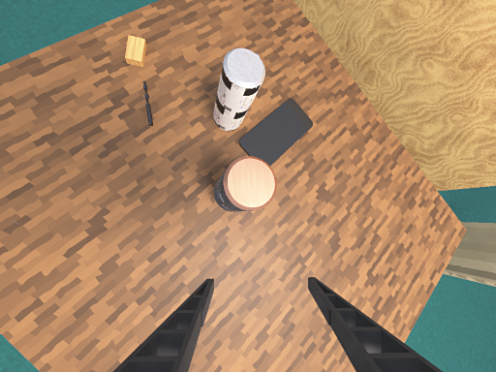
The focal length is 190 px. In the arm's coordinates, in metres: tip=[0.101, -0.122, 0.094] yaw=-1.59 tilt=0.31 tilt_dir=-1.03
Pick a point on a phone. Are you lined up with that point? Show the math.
Phone: at (276, 132)
Going straight down, the gripper lands at: (224, 244)
Gap right in the image ≈ 0.099 m
Gap up in the image ≈ 0.207 m
Image right, in the arm's axes = (cos(yaw), sin(yaw)) = (cos(-1.59), sin(-1.59)) = (-0.019, -1.000)
Image up, in the arm's axes = (-sin(yaw), cos(yaw)) = (1.000, -0.019)
Move = gap right · image right + gap up · image up = 0.099 · (-0.019, -1.000) + 0.207 · (1.000, -0.019) = (0.205, -0.103) m
Target = tip + move = (0.101, -0.122) + (0.205, -0.103) = (0.306, -0.225) m
Length of the move = √(0.205² + (-0.103)²) = 0.229 m
Lined up (within 0.02 m)? 0.229 ≥ 0.02, so no
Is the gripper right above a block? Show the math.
Block: at (136, 50)
Going straight down, the gripper lands at: (224, 244)
Gap right in the image ≈ -0.150 m
Gap up in the image ≈ 0.319 m
Image right, in the arm's axes = (cos(yaw), sin(yaw)) = (cos(-1.59), sin(-1.59)) = (-0.019, -1.000)
Image up, in the arm's axes = (-sin(yaw), cos(yaw)) = (1.000, -0.019)
Move = gap right · image right + gap up · image up = -0.150 · (-0.019, -1.000) + 0.319 · (1.000, -0.019) = (0.322, 0.144) m
Target = tip + move = (0.101, -0.122) + (0.322, 0.144) = (0.423, 0.022) m
Length of the move = √(0.322² + 0.144²) = 0.353 m
Lined up (within 0.02 m)? 0.353 ≥ 0.02, so no
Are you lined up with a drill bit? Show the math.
Drill bit: at (147, 105)
Going straight down, the gripper lands at: (224, 244)
Gap right in the image ≈ -0.129 m
Gap up in the image ≈ 0.230 m
Image right, in the arm's axes = (cos(yaw), sin(yaw)) = (cos(-1.59), sin(-1.59)) = (-0.019, -1.000)
Image up, in the arm's axes = (-sin(yaw), cos(yaw)) = (1.000, -0.019)
Move = gap right · image right + gap up · image up = -0.129 · (-0.019, -1.000) + 0.230 · (1.000, -0.019) = (0.232, 0.125) m
Target = tip + move = (0.101, -0.122) + (0.232, 0.125) = (0.333, 0.003) m
Length of the move = √(0.232² + 0.125²) = 0.264 m
Lined up (within 0.02 m)? 0.264 ≥ 0.02, so no
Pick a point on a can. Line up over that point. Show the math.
Can: at (245, 185)
Going straight down, the gripper lands at: (224, 244)
Gap right in the image ≈ 0.006 m
Gap up in the image ≈ 0.083 m
Image right, in the arm's axes = (cos(yaw), sin(yaw)) = (cos(-1.59), sin(-1.59)) = (-0.019, -1.000)
Image up, in the arm's axes = (-sin(yaw), cos(yaw)) = (1.000, -0.019)
Move = gap right · image right + gap up · image up = 0.006 · (-0.019, -1.000) + 0.083 · (1.000, -0.019) = (0.083, -0.008) m
Target = tip + move = (0.101, -0.122) + (0.083, -0.008) = (0.184, -0.130) m
Length of the move = √(0.083² + (-0.008)²) = 0.083 m
Lined up already (within 0.02 m)? 0.083 ≥ 0.02, so no
